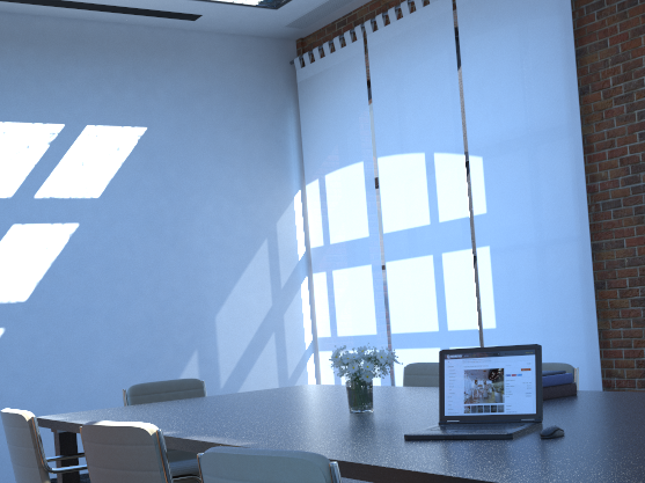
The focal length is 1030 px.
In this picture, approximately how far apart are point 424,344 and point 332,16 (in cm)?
322

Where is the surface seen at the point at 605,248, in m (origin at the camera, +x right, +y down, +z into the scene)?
(1.89, 0.04, 6.75)

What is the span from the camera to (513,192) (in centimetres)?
742

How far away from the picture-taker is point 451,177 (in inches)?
317

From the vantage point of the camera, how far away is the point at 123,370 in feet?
29.7

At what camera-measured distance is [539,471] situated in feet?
8.19

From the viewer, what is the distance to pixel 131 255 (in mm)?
9214

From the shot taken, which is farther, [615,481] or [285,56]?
[285,56]

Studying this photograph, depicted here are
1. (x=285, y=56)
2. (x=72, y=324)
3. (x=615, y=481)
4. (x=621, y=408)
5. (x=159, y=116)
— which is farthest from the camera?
(x=285, y=56)

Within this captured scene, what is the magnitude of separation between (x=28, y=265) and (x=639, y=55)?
5.21 meters

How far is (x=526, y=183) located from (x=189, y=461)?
303 cm

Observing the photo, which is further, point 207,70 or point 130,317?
point 207,70

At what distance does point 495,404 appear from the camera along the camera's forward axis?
349 centimetres

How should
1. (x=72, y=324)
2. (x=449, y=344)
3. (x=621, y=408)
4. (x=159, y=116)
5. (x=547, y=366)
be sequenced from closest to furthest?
(x=621, y=408), (x=547, y=366), (x=449, y=344), (x=72, y=324), (x=159, y=116)

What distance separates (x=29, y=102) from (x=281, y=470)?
23.3ft

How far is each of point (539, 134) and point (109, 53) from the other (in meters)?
4.11

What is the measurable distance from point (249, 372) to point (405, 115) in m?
2.88

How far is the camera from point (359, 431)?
375 cm

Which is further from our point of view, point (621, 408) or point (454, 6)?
point (454, 6)

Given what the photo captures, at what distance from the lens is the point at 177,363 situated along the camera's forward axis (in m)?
9.31

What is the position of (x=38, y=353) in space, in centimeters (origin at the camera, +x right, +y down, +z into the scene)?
(-236, 94, 872)

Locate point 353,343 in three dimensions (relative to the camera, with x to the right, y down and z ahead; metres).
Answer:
(0.29, 0.94, 9.38)

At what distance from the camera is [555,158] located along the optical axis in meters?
7.04
